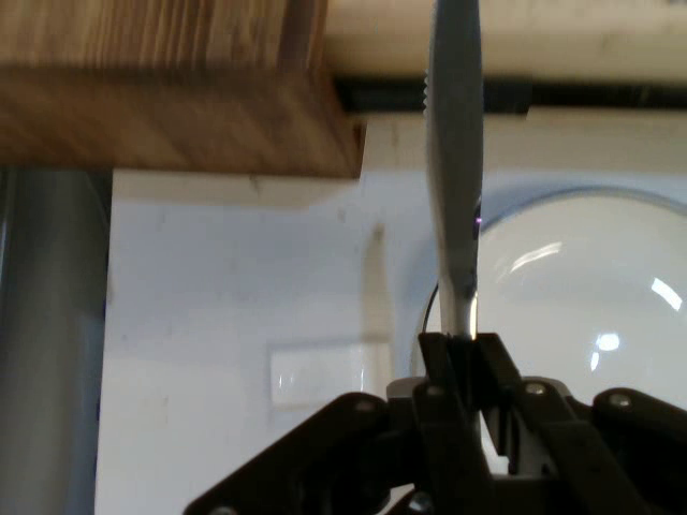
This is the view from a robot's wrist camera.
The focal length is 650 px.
Distance of the surface at 119,430 from the lens?
1. 0.41 meters 2. 0.23 meters
Answer:
1.
Is the separation between the surface at 357,100 and the camera under 0.47 meters?
1. Yes 2. No
Answer:
1.
what is distance of the surface at 163,486 to the camera
1. 0.21 meters 2. 0.39 meters
Answer:
2.
From the viewpoint of this shot, is the surface at 656,99 under 0.65 meters away?
1. No 2. Yes
Answer:
2.
The surface at 3,451 or the surface at 219,116: which one is nearer the camera?
1. the surface at 219,116 2. the surface at 3,451
Answer:
1.
Can you tell how far the surface at 221,470 is from the camera?
1. 0.25 meters 2. 0.39 meters
Answer:
2.
